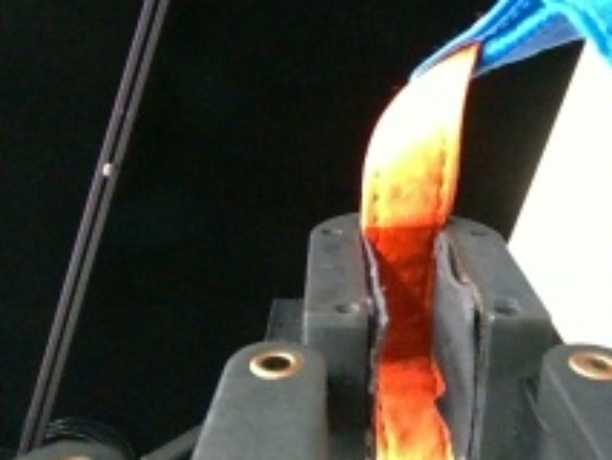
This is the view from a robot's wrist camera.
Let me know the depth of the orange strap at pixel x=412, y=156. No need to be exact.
105 mm.
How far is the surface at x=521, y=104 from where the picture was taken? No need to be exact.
1145 mm.
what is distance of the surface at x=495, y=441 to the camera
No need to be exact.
79 mm.
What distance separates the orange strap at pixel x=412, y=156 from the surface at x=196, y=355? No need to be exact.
1197 mm.
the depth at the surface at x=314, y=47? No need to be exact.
1125 mm.
